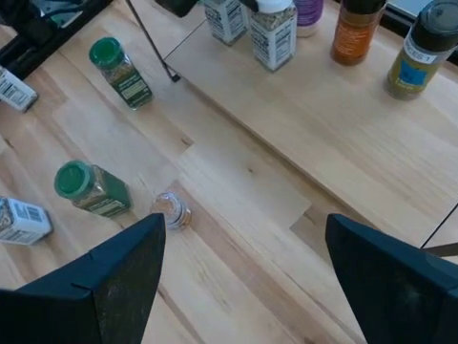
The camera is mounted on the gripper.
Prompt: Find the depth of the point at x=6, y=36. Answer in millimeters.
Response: Its depth is about 593 millimeters.

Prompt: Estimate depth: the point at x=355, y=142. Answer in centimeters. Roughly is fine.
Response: Approximately 37 centimeters.

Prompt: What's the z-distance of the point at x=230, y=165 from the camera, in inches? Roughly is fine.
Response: 17 inches, roughly.

